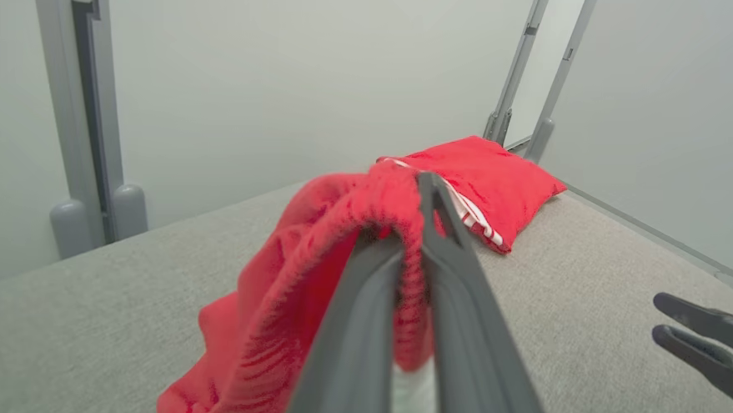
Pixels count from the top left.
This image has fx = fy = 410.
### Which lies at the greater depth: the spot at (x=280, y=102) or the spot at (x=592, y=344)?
The spot at (x=280, y=102).

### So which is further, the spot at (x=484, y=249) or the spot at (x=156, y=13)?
The spot at (x=156, y=13).

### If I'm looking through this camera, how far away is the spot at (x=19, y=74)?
~457 mm.

